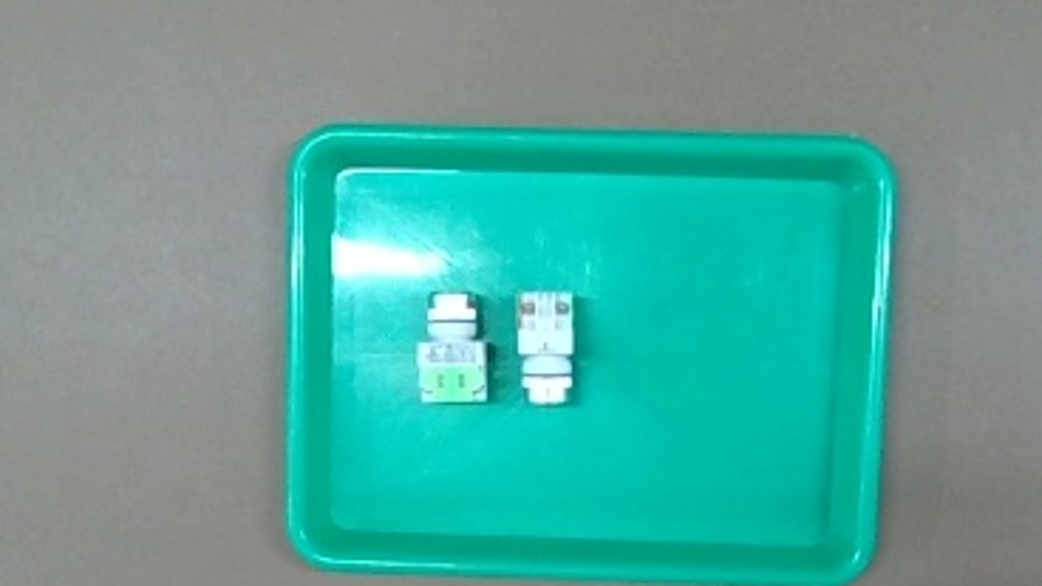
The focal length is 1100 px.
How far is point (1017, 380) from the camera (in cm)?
63.8
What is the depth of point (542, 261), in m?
0.638
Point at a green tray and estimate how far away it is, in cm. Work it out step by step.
Pixel: (720, 259)
Opposite edges: (291, 348), (885, 363)
Size in pixels = √((885 − 291)² + (363 − 348)²) = 594 px
Actual size ≈ 33.8 cm
Distance from the camera = focal length × actual size / size in pixels = 1100 × 33.8 / 594 = 62.6 cm
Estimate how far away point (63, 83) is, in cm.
63.5
